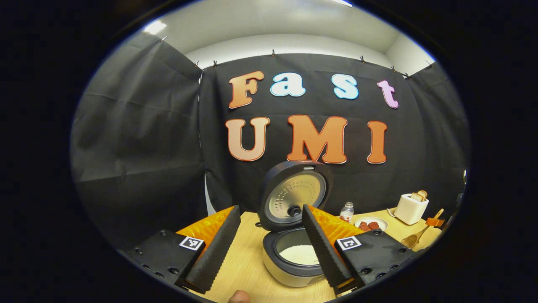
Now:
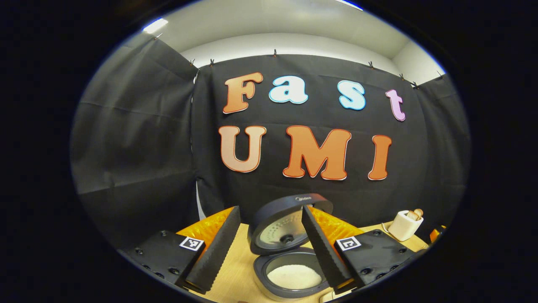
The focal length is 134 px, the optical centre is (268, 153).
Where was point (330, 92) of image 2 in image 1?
[326, 85]
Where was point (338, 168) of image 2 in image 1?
[338, 152]
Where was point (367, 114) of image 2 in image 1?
[361, 103]
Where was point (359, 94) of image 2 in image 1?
[351, 85]
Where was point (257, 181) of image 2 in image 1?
[262, 169]
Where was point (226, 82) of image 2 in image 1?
[230, 81]
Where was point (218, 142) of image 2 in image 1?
[225, 134]
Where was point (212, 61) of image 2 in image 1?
[215, 62]
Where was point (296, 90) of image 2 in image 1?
[295, 84]
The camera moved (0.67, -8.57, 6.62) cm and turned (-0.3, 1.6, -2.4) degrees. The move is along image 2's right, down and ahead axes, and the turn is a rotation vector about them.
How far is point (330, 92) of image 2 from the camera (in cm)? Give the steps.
Same point in image 1: (326, 85)
Lens distortion: too large to triangulate
Depth by eye ≈ 66.4 cm
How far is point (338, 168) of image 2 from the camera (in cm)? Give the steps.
Same point in image 1: (338, 152)
Lens distortion: too large to triangulate
Depth by eye ≈ 65.1 cm
